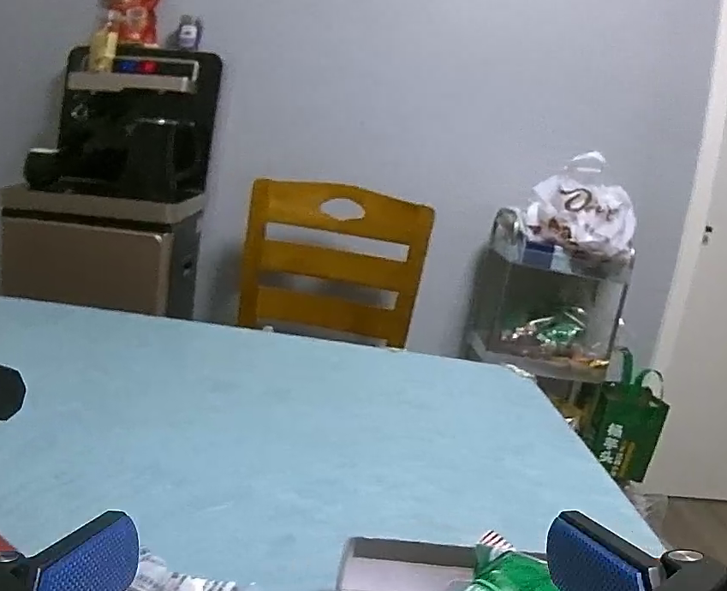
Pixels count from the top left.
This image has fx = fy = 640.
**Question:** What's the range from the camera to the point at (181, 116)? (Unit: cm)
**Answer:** 143.4 cm.

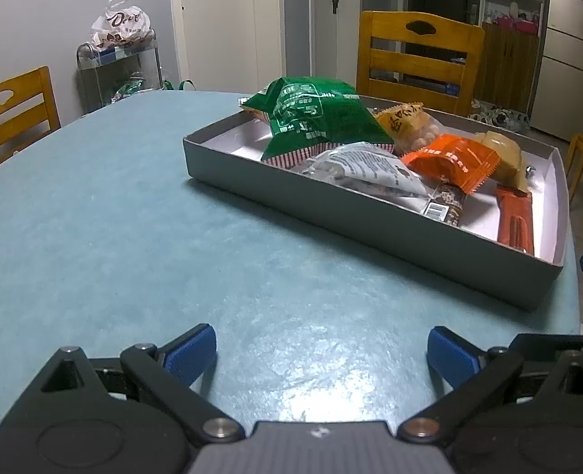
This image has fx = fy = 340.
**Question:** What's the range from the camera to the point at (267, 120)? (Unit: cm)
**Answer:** 30.2 cm.

